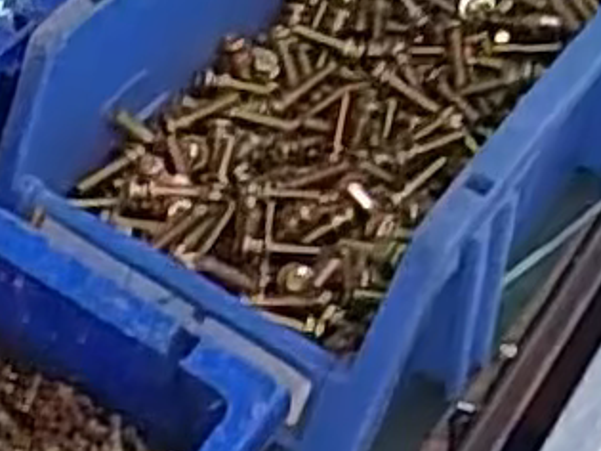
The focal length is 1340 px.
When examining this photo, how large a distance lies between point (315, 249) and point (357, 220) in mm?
16

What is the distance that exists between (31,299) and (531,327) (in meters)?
0.139

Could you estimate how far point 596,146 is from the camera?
375mm

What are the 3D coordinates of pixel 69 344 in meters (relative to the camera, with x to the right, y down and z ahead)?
(-0.058, 0.030, 0.335)

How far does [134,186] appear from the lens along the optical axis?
35.9 centimetres

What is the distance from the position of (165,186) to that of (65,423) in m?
0.072

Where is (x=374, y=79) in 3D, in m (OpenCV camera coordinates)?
(0.022, -0.042, 0.388)

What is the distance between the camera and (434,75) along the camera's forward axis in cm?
39.5

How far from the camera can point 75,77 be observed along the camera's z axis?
346 millimetres

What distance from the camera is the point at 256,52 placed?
0.392 metres

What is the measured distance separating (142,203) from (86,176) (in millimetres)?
17

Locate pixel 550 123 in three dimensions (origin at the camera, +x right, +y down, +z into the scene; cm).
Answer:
(5.8, -2.4, 31.6)

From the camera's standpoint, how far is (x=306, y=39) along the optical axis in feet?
1.300

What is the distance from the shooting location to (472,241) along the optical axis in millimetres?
301

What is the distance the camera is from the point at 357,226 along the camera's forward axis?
0.362 m

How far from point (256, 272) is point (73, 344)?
0.168ft

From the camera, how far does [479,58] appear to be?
394 millimetres

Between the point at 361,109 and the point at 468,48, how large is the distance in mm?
41
